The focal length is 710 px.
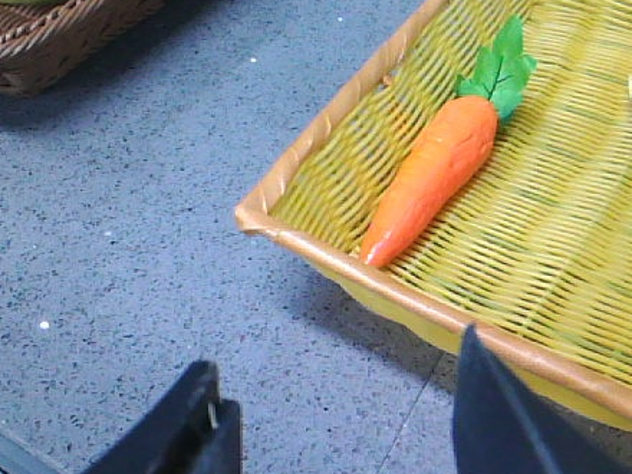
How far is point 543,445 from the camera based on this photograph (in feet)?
0.269

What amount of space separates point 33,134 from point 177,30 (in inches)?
5.46

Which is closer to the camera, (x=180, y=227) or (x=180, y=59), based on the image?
(x=180, y=227)

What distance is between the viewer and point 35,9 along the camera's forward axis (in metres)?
0.509

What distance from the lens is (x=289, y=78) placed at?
493 millimetres

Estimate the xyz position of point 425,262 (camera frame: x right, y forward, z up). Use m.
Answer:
(0.058, 0.371, -0.013)

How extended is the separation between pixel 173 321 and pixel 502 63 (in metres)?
0.246

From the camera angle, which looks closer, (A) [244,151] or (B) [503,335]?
(B) [503,335]

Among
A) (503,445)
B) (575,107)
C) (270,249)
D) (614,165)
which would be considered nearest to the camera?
(503,445)

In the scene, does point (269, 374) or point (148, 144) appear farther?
point (148, 144)

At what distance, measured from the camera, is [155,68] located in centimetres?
49.2

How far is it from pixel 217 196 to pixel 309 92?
11.3 cm

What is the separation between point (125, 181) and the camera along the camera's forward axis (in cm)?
42.2

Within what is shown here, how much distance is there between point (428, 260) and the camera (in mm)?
371

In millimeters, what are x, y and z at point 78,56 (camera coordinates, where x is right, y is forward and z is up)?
(-156, 465, 118)

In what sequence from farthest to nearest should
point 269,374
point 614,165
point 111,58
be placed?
point 111,58
point 614,165
point 269,374

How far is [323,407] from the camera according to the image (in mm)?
332

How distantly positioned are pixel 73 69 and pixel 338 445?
1.048 feet

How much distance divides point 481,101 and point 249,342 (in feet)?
0.634

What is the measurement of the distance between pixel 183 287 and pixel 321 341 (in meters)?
0.079

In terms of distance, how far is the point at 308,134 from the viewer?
347 millimetres

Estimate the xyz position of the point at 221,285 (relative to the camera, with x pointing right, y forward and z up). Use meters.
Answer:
(-0.050, 0.375, -0.025)

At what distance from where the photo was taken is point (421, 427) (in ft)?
1.072
